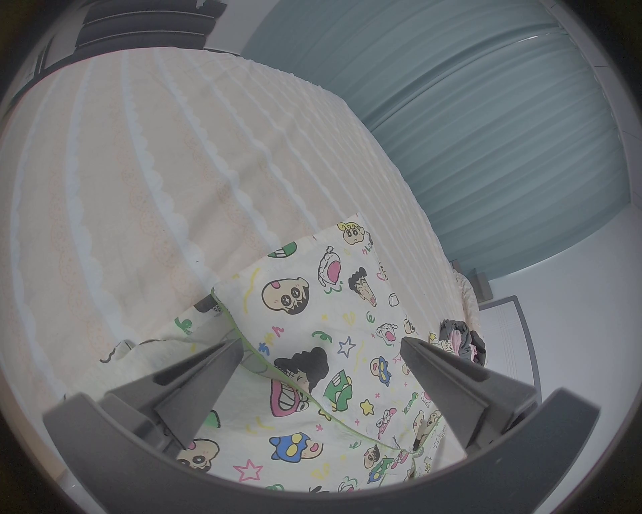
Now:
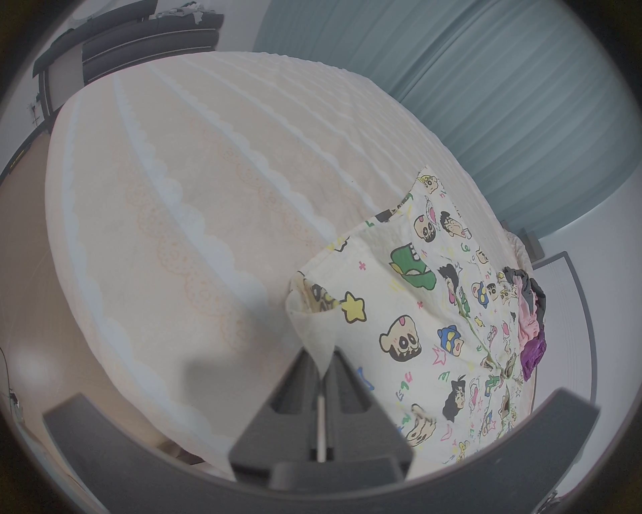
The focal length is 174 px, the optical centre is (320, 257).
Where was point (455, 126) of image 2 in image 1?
[422, 164]
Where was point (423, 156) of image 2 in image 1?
[365, 197]
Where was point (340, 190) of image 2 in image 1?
[172, 275]
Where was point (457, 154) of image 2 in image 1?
[418, 191]
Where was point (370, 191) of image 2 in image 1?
[227, 268]
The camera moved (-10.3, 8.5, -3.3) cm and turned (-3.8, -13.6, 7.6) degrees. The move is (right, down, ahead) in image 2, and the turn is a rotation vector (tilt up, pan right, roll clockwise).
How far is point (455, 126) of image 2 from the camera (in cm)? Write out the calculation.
In image 1: (422, 164)
Lens distortion: too large to triangulate
Depth ≈ 85.4 cm
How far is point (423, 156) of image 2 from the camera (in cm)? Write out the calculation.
In image 1: (365, 197)
Lens distortion: too large to triangulate
Depth ≈ 39.5 cm
